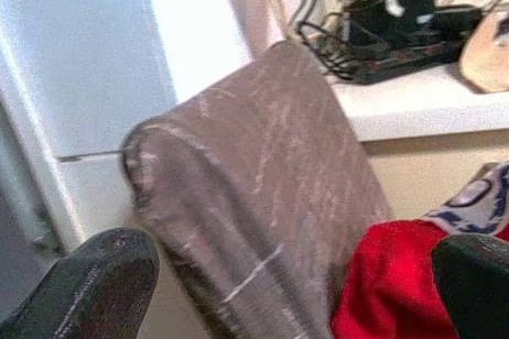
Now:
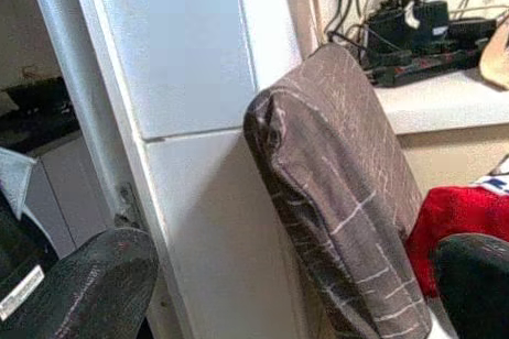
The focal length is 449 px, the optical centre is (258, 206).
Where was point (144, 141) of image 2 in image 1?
[58, 160]
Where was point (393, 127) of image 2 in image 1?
[359, 133]
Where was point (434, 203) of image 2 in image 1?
[369, 246]
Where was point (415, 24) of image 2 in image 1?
[398, 12]
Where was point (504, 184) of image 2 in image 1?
[458, 220]
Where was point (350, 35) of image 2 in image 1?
[326, 25]
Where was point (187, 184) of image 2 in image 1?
[108, 209]
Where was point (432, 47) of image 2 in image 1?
[414, 38]
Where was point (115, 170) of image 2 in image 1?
[28, 191]
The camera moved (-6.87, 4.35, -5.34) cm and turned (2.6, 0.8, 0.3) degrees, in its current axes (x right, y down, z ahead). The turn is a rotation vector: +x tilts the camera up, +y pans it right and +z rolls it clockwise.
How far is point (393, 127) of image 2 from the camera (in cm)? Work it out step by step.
Match in image 1: (359, 133)
Lens distortion: small
Without the rotation = (359, 133) rotated by (-2.6, -0.8, -0.3) degrees = (351, 153)
Shift in x = 351 - 393 = -42 px
Pixels from centre = 351 - 258 = 93 px
Depth = (focal length * move right - pixels from centre * move ahead) / shift = (449 * (-6.87) - 93 * (-5.34)) / (-42) = (-3084.63 - (-496.62)) / (-42) = -2588.01 / (-42) = 61.6 cm
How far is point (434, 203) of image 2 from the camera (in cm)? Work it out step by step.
Match in image 1: (369, 246)
Lens distortion: small
Without the rotation = (369, 246) rotated by (-2.6, -0.8, -0.3) degrees = (363, 266)
Shift in x = 363 - 434 = -71 px
Pixels from centre = 363 - 258 = 105 px
Depth = (focal length * move right - pixels from centre * move ahead) / shift = (449 * (-6.87) - 105 * (-5.34)) / (-71) = (-3084.63 - (-560.7)) / (-71) = -2523.93 / (-71) = 35.5 cm
